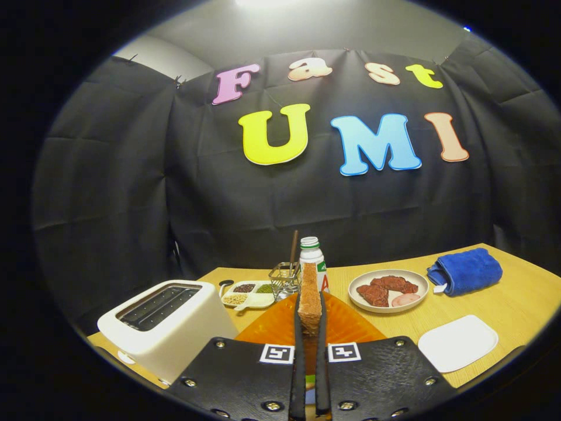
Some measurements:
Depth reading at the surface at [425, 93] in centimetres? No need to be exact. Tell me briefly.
Approximately 51 centimetres.

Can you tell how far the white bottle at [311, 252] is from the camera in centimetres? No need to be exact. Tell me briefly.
That's 37 centimetres.

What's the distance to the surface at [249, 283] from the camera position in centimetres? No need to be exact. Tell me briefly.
That's 55 centimetres.

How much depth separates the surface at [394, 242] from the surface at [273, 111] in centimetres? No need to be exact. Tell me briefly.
I'd say 10 centimetres.

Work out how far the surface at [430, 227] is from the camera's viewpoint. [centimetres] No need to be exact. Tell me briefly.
58 centimetres, roughly.

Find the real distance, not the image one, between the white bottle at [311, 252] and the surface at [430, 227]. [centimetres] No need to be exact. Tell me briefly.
The distance is about 58 centimetres.

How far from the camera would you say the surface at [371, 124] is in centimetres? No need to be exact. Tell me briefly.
It's 62 centimetres away.

